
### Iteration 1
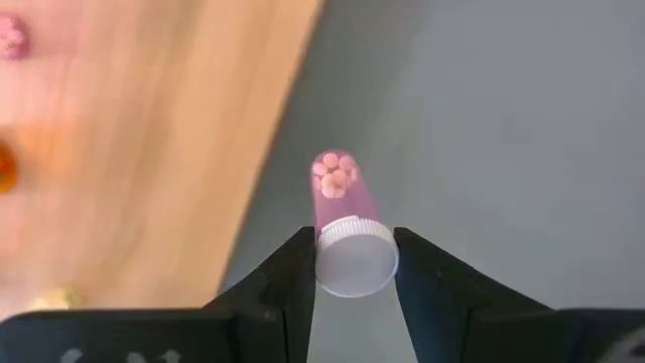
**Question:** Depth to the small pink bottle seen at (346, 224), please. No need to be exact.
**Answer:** approximately 10 centimeters

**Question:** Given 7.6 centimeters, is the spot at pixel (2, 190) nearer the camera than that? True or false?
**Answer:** false

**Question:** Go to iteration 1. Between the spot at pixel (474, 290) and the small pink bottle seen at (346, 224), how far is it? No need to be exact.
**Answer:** approximately 4 centimeters

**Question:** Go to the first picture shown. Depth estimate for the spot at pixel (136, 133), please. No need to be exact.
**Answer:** approximately 18 centimeters


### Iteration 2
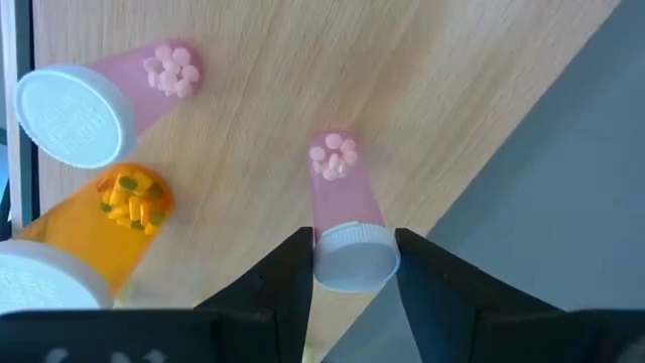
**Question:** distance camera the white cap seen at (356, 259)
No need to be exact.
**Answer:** approximately 9 centimeters

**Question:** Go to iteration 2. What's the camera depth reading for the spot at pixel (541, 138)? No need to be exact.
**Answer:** approximately 19 centimeters

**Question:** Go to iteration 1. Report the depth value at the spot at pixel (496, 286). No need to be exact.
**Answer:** approximately 7 centimeters

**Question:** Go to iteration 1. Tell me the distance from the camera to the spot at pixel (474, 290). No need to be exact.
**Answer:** approximately 6 centimeters

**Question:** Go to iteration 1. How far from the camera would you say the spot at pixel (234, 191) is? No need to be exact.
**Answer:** approximately 19 centimeters

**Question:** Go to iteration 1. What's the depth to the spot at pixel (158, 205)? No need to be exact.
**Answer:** approximately 19 centimeters

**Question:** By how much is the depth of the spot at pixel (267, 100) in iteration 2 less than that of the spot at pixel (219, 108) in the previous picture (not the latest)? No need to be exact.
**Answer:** 3 centimeters

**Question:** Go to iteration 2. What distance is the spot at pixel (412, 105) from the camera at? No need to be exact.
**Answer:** approximately 14 centimeters

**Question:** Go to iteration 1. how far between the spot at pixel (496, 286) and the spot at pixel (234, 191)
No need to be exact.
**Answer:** approximately 15 centimeters

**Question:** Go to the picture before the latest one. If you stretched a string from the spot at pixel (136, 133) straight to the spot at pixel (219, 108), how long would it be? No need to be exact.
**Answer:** approximately 5 centimeters

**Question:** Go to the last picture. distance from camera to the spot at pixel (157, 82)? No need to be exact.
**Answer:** approximately 12 centimeters

